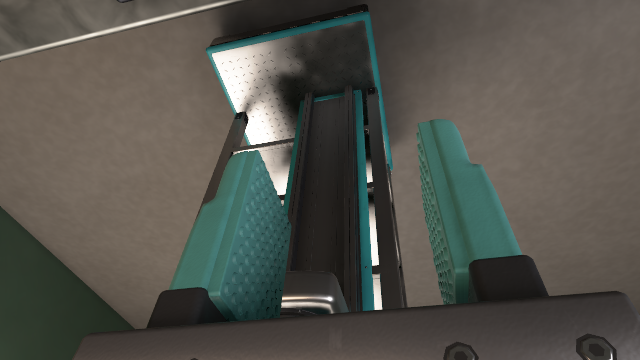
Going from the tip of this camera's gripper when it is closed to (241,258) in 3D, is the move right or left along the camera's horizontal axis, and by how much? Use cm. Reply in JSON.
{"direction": "left", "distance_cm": 2.9}

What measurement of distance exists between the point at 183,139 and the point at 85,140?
1.493ft

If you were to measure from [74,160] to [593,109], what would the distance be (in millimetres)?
2271

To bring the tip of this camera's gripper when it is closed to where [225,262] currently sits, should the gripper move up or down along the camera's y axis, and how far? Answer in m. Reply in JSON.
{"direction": "down", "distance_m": 0.019}

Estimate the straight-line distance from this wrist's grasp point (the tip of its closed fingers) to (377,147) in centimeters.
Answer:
100.4

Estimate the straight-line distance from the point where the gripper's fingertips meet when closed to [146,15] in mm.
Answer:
515

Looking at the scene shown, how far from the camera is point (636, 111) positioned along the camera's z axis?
154.6 centimetres

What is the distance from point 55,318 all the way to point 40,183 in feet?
2.94

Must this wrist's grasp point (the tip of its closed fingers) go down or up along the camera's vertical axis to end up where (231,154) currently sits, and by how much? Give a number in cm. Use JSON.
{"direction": "up", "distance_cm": 8.3}

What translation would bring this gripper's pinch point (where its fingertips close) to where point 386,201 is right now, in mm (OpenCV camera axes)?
(153, 52, 824)

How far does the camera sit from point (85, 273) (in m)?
2.50

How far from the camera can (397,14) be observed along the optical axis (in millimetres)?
1344

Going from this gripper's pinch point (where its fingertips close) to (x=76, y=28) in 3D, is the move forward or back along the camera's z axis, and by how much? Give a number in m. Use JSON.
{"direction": "forward", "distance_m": 0.414}

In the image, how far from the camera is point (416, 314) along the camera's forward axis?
64 millimetres

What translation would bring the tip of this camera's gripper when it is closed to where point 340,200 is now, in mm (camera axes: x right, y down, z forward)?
(43, 51, 861)

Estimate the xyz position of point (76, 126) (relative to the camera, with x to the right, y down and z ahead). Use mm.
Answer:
(-1071, -235, 1729)

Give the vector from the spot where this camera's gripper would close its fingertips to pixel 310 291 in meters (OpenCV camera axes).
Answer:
(-0.022, 0.151, 0.404)

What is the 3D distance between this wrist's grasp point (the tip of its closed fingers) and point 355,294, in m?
0.65

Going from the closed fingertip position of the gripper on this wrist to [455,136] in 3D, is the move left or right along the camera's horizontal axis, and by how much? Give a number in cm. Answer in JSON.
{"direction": "right", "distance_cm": 2.7}

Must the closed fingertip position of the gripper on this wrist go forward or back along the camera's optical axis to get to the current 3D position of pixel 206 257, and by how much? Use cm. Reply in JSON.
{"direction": "back", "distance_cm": 3.9}
